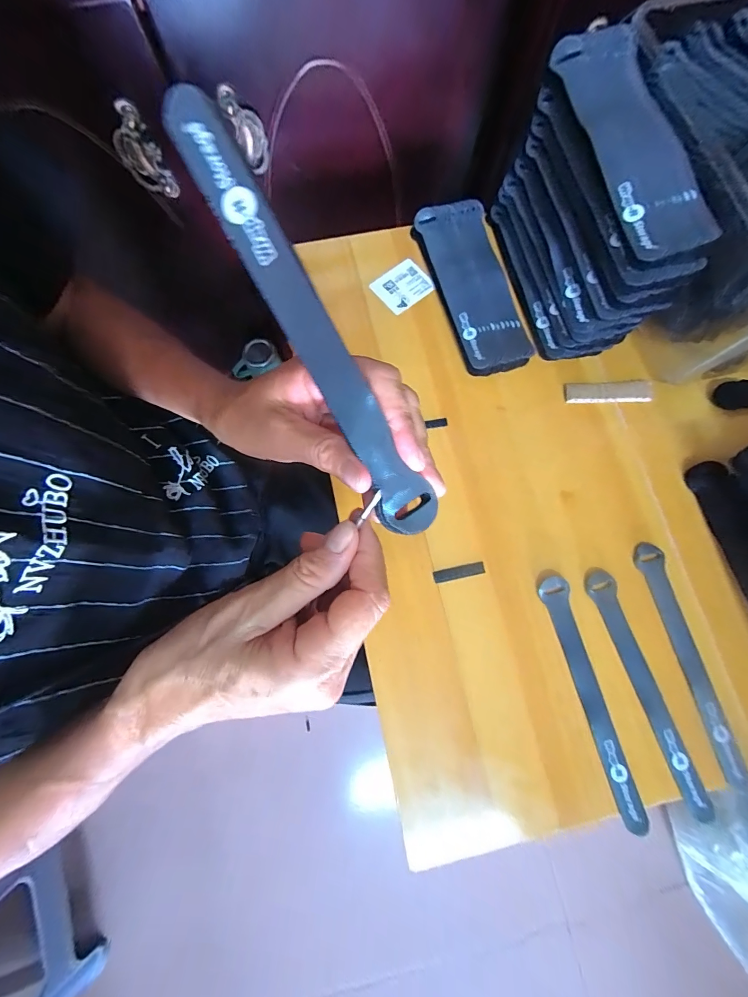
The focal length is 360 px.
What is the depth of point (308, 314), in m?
0.15
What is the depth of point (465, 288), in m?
0.38
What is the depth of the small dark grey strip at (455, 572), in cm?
33.0
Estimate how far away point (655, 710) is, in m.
0.30
